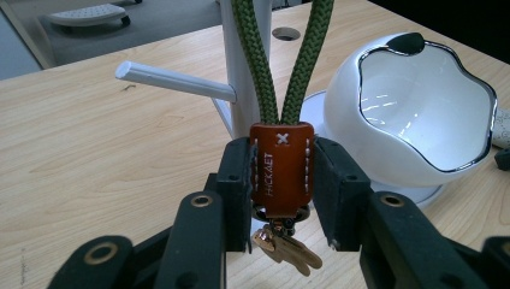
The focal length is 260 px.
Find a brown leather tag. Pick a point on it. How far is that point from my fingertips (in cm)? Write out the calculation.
Where the fingertips would meet: pixel (277, 162), depth: about 11.4 cm
Brown leather tag: pixel (282, 169), depth: about 9.1 cm
Forward = object depth - fingertip depth = 9.1 - 11.4 = -2.3 cm
Right of the fingertips: about 0.0 cm
Down from the fingertips: about 0.1 cm
Straight-line distance = sqrt(forward^2 + right^2 + down^2) = sqrt((-2.3)^2 + 0.0^2 + 0.1^2) = 2.3 cm
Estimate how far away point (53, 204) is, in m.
0.23
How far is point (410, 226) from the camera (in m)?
0.06
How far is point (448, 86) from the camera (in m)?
0.24
